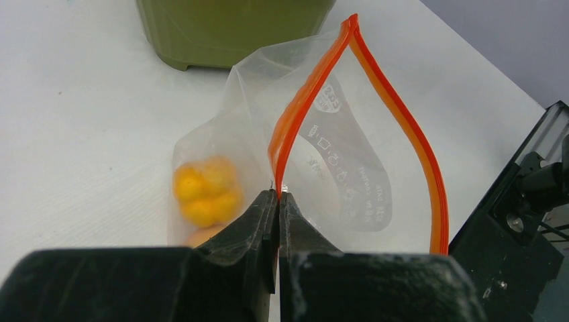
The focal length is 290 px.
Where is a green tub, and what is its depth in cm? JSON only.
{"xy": [204, 33], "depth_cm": 35.3}
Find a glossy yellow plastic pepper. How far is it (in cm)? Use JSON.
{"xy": [208, 190], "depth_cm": 30.2}
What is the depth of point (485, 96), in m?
0.584
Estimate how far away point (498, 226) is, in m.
0.439
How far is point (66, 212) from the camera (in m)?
0.305
